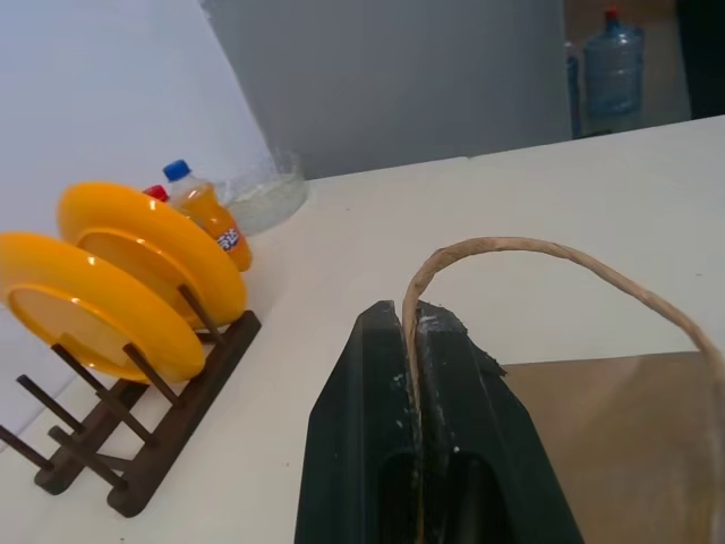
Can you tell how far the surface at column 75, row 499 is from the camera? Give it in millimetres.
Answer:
approximately 368mm
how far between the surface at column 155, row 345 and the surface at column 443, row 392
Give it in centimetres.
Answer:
approximately 32.2cm
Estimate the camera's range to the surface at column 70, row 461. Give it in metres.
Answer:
approximately 0.383m
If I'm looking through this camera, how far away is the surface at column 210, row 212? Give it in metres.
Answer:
approximately 0.523m
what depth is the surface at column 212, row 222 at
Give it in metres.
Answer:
approximately 0.525m
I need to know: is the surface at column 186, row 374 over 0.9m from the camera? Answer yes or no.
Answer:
no
